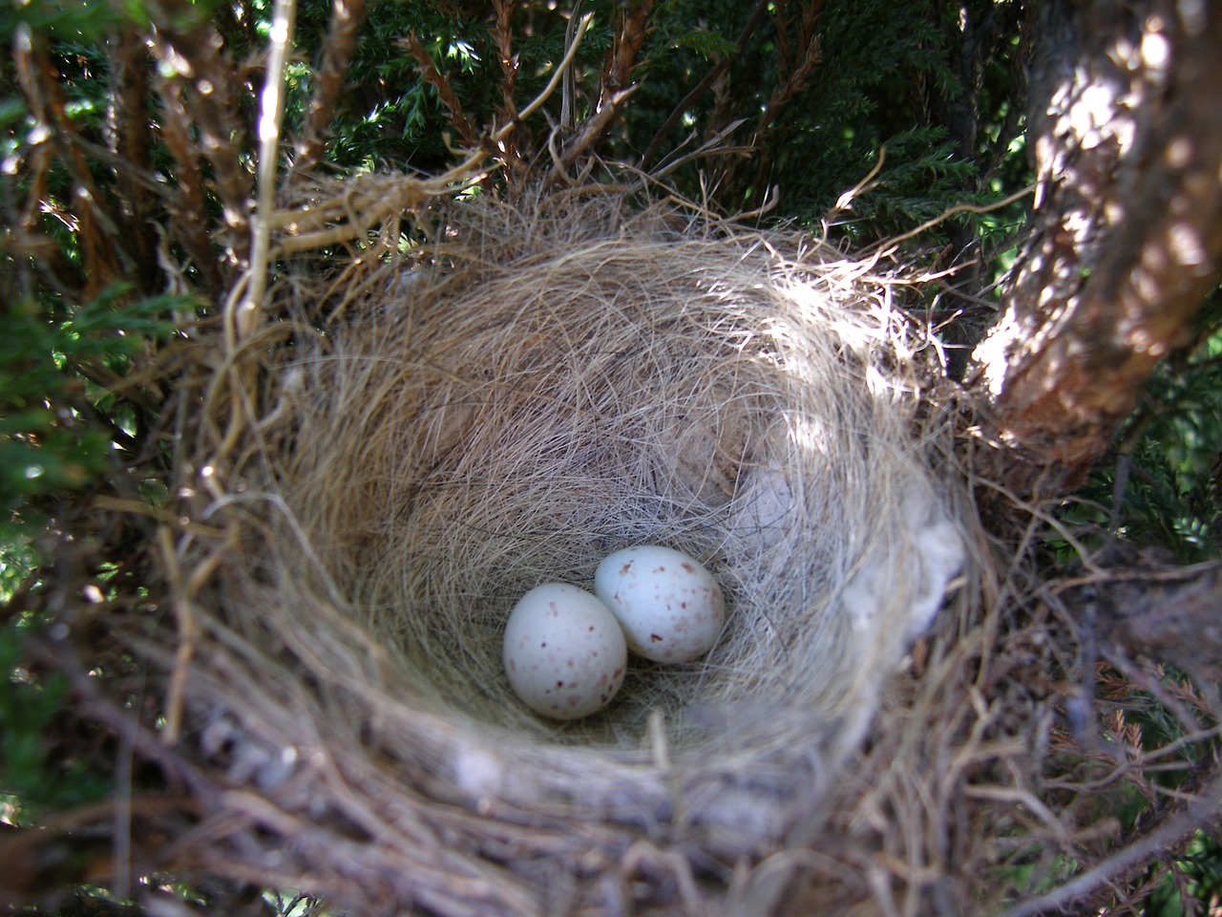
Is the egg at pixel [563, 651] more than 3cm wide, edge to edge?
Nope
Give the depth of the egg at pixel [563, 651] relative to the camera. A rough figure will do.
Around 9cm
